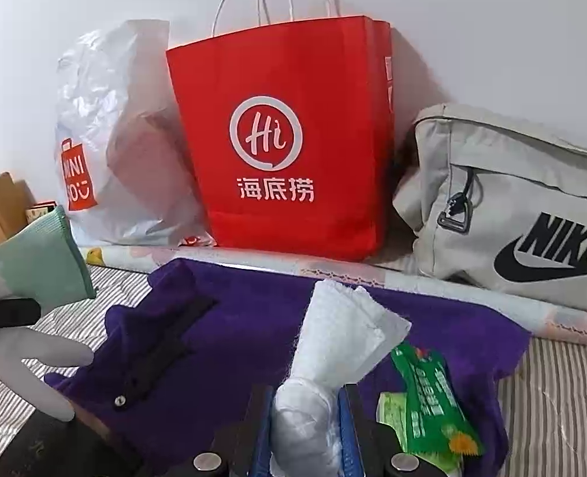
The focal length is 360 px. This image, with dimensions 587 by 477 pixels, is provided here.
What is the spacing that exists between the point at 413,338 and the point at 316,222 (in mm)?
171

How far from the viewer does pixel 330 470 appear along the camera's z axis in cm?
9.5

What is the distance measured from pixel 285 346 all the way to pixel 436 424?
6.22 inches

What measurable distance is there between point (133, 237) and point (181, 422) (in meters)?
0.28

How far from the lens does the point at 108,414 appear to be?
9.82 inches

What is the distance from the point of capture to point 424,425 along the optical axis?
0.606 feet

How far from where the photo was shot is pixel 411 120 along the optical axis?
40.5 cm

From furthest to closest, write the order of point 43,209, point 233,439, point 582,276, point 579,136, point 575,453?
point 43,209 > point 579,136 > point 582,276 > point 575,453 > point 233,439

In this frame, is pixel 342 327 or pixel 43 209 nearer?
pixel 342 327

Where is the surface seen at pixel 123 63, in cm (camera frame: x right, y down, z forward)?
(-20.7, -22.5, 37.0)

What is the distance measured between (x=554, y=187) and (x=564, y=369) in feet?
0.55

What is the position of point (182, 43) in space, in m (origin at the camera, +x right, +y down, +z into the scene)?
(-0.156, -0.285, 0.438)

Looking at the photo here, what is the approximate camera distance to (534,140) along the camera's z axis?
26.8 cm

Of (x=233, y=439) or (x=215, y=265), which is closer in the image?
(x=233, y=439)

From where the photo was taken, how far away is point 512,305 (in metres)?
0.28

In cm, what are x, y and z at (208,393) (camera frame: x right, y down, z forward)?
(-7.2, 12.7, 27.1)

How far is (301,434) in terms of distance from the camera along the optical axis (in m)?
0.10

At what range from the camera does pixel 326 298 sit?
0.15 m

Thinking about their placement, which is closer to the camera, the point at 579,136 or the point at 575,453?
the point at 575,453

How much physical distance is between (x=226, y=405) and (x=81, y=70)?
0.44 meters

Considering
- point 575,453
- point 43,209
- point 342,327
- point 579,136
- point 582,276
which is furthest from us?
point 43,209

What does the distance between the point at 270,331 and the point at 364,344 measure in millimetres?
208

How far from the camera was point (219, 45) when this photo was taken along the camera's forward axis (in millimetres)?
332
